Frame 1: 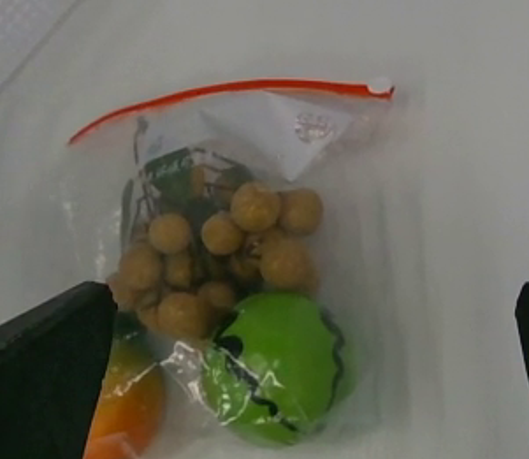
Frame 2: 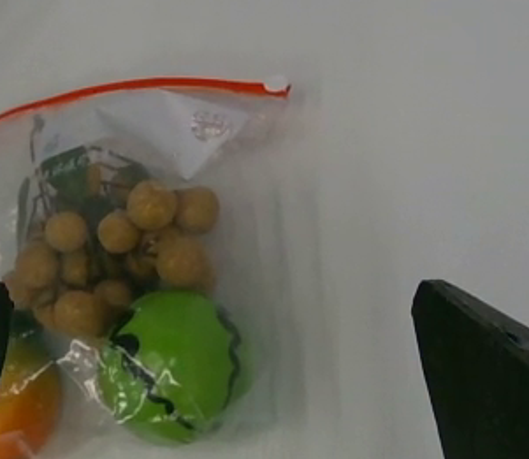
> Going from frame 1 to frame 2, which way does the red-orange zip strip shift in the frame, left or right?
Left
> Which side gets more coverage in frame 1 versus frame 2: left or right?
Left
